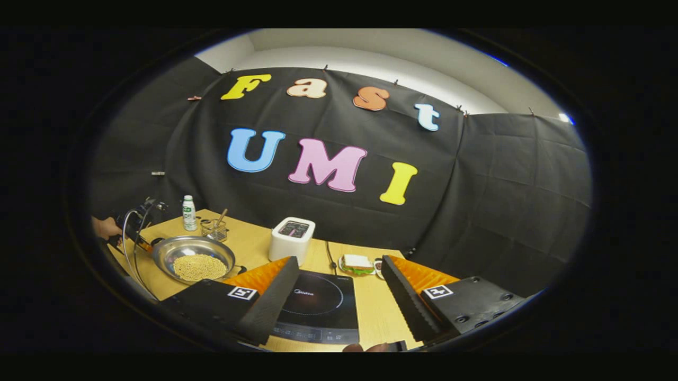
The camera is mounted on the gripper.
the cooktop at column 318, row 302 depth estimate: 316 millimetres
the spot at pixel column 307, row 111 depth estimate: 680 millimetres
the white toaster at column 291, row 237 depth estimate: 454 millimetres
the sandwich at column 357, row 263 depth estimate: 521 millimetres
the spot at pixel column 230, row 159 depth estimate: 715 millimetres
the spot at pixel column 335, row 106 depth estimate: 678 millimetres
